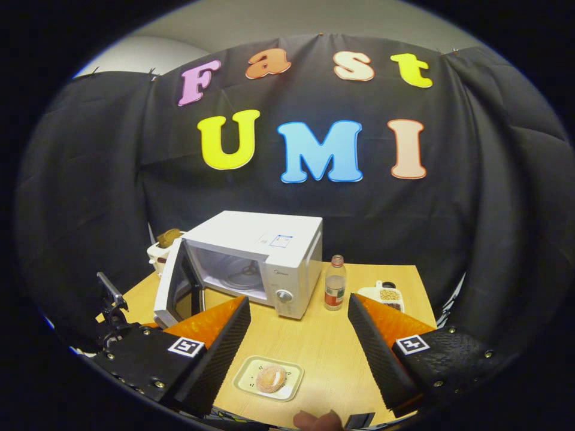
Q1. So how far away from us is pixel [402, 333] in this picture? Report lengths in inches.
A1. 3.0 inches

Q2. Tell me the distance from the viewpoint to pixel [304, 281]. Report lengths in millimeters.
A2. 458 millimeters

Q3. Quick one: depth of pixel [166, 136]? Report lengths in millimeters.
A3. 832 millimeters

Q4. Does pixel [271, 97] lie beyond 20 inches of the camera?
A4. yes

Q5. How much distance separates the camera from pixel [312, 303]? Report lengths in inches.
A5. 21.4 inches

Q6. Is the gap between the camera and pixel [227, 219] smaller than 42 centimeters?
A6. no

